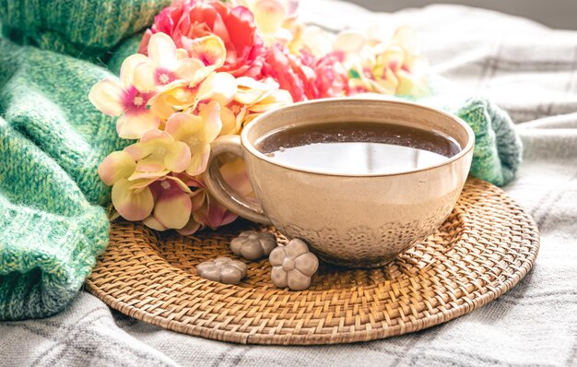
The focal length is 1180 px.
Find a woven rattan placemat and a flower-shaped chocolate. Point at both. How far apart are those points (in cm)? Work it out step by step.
Woven rattan placemat: at (334, 293), depth ≈ 63.1 cm
Flower-shaped chocolate: at (293, 266), depth ≈ 64.6 cm
Offset in the image plane ≈ 2.6 cm
Depth offset = 64.6 - 63.1 = 1.5 cm
Distance = √(offset in the image plane² + depth offset²) = √(2.6² + 1.5²) = 3.0 cm
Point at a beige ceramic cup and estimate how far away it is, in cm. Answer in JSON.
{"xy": [352, 197], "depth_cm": 61.3}
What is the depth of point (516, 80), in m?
0.981
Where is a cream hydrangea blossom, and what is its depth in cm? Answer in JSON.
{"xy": [177, 131], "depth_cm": 68.7}
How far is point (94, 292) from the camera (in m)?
0.645
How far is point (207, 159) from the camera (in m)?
0.679
